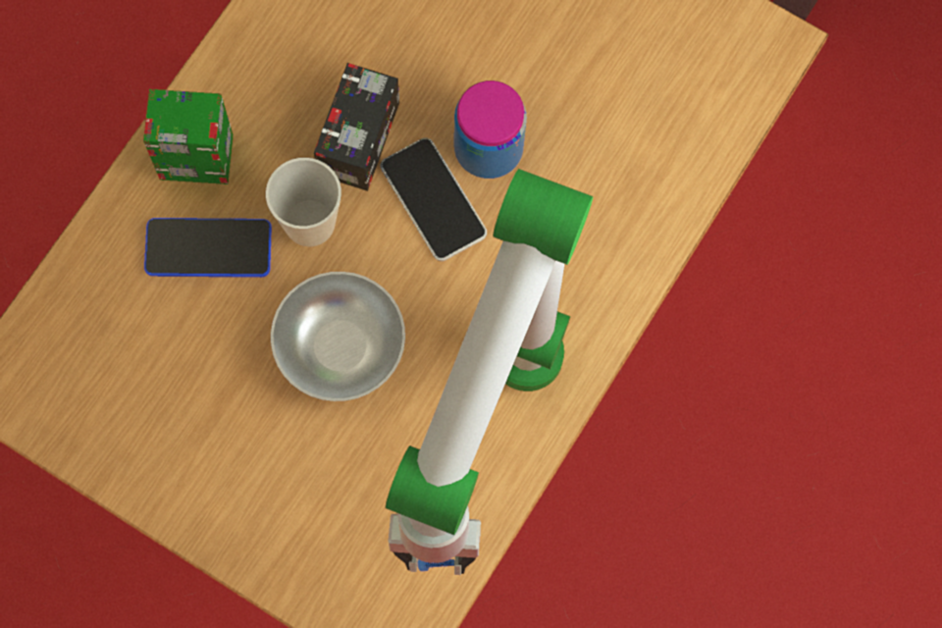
Estimate depth: the phone located at (208, 247). Give it in cm. Format: JSON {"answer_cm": 232}
how about the cup located at (304, 200), is it farther than 170 centimetres from the camera
Format: JSON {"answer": true}
Compare the depth of the surface at (450, 420) and the box located at (358, 125); which is closer to the camera? Format: JSON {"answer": "surface at (450, 420)"}
From the camera, how far is the surface at (395, 314) (cm)? Format: JSON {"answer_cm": 227}
Is the surface at (120, 430) less than 300 centimetres out from the lens? Format: JSON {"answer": true}
